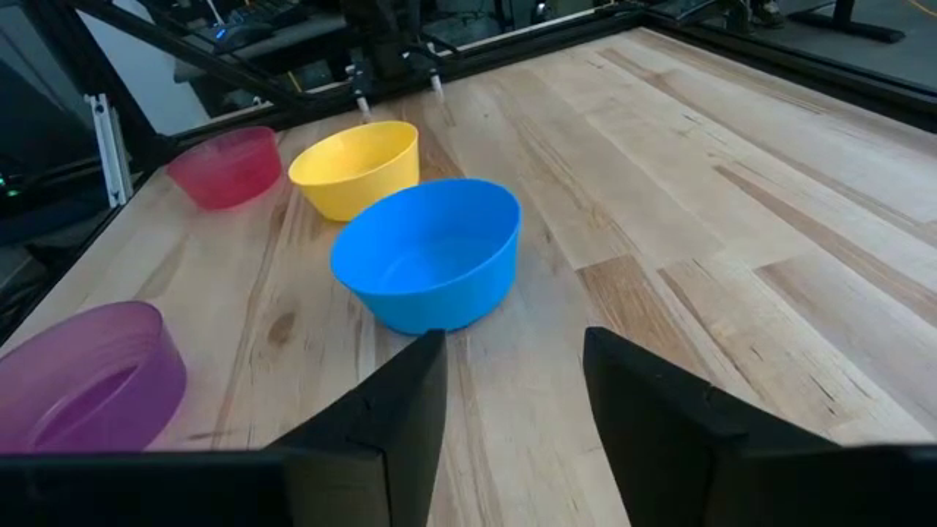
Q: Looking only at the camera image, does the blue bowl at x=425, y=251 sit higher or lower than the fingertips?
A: Higher.
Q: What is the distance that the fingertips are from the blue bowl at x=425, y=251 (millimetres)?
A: 249 millimeters.
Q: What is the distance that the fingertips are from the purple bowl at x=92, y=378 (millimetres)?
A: 344 millimeters.
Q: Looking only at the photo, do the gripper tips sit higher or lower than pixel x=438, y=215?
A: Lower.
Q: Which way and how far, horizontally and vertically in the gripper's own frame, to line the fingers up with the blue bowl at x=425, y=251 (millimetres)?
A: 49 millimeters left and 58 millimeters down.
